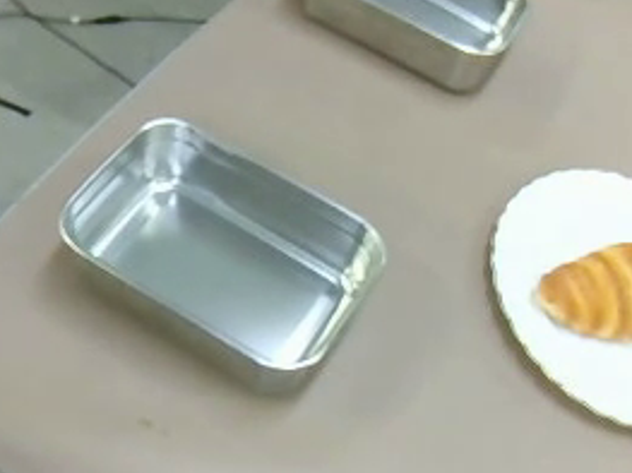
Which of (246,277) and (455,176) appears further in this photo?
(455,176)

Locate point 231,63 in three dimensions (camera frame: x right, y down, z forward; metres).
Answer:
(-0.066, -0.142, 0.702)

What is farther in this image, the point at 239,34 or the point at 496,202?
the point at 239,34

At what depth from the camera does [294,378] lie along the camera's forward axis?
1.649 ft

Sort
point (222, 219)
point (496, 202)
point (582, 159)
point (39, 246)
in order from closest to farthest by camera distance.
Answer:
point (39, 246)
point (222, 219)
point (496, 202)
point (582, 159)

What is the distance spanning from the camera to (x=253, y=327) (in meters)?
0.561

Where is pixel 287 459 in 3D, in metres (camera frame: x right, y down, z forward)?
(-0.016, 0.134, 0.513)

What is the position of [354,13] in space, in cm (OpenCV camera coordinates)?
(3.5, -18.7, 71.6)

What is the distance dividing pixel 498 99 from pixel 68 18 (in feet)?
5.017

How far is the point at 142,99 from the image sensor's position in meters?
0.662

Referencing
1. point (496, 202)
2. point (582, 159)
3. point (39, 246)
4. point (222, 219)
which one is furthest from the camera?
point (582, 159)

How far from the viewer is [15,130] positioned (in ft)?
5.863

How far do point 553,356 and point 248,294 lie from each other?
213mm

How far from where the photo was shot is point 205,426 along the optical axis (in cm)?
51.5

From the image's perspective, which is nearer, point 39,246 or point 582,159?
point 39,246

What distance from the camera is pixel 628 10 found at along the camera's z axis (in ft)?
2.859

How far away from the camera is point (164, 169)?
59.2 centimetres

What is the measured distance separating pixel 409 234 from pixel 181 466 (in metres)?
0.243

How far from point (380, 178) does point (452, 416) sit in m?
0.195

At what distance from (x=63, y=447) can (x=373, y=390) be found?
19.9 cm

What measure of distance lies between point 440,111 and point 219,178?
8.60 inches

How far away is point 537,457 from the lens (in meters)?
0.548

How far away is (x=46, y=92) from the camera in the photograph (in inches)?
73.32
